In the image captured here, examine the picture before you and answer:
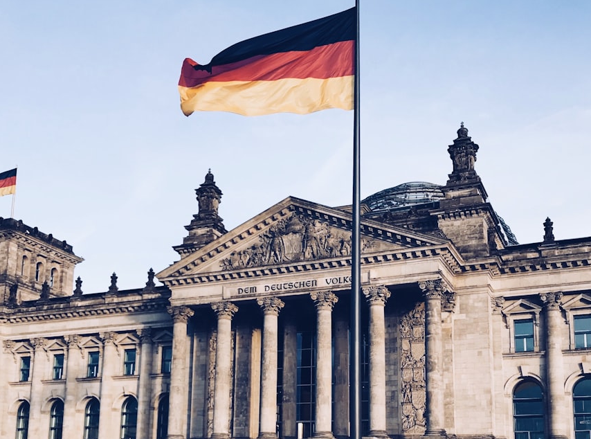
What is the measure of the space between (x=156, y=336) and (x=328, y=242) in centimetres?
1688

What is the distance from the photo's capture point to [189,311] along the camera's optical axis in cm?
5617

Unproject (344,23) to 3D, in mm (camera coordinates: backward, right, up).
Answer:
(-25387, 1366, 5478)

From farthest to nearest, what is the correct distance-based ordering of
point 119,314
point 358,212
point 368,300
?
point 119,314 > point 368,300 > point 358,212

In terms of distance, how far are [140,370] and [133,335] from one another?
2882 mm

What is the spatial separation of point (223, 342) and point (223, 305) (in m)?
2.25

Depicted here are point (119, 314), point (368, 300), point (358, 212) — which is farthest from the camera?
point (119, 314)

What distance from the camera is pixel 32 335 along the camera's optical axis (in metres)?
67.5

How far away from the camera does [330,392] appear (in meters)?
49.8

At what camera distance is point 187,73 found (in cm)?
2740

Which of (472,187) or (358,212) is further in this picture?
(472,187)

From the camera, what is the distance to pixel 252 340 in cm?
5647

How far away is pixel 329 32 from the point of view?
25.7 meters

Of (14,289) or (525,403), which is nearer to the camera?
(525,403)

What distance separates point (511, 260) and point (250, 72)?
2999cm

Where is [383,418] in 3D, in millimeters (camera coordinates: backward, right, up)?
(-48044, 4707, -10615)

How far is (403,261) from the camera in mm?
50073

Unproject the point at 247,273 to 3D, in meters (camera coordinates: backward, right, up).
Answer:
(-53.94, -2.88, -3.26)

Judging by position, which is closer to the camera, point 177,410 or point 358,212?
point 358,212

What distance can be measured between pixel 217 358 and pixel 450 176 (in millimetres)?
17702

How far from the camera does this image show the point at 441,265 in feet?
162

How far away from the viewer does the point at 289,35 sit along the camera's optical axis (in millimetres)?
26275

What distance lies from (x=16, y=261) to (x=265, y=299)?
87.1 feet
